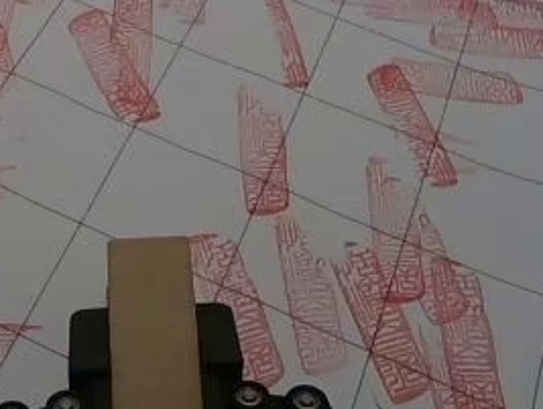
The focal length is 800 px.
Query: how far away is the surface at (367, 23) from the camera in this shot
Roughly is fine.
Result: Around 260 mm.
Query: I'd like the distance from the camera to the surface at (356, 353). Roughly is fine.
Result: About 225 mm from the camera.
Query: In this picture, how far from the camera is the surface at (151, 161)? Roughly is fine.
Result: The surface at (151, 161) sits about 227 mm away.
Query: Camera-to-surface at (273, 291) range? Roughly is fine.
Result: Roughly 223 mm.
